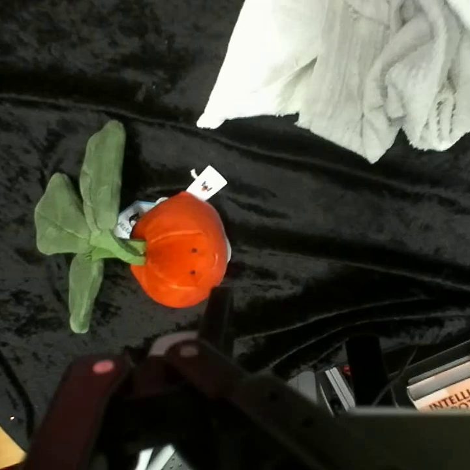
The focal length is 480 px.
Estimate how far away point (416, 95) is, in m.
0.271
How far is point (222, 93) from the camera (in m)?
0.341
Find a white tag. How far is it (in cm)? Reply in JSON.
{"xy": [208, 183], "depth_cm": 36.7}
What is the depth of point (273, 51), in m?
0.327
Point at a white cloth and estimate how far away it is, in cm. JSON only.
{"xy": [379, 66], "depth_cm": 29.1}
